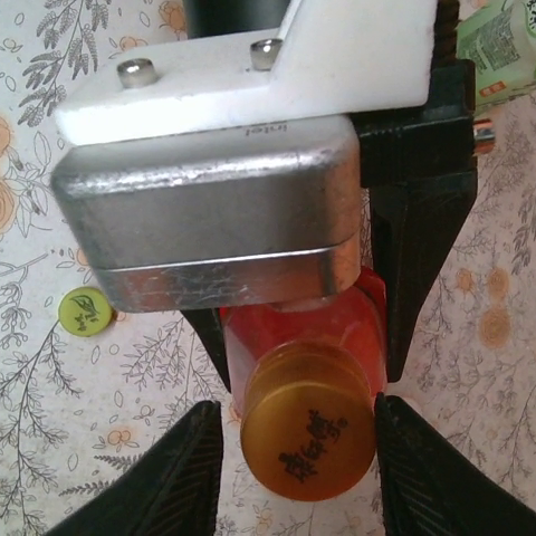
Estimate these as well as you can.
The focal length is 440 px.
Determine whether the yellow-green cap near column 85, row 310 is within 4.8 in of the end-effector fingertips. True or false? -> False
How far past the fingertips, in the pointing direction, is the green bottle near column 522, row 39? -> About 7.3 in
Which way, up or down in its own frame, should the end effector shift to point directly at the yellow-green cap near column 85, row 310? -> Down
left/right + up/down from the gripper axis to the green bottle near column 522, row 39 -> Right: 4.7 in, up: 3.1 in
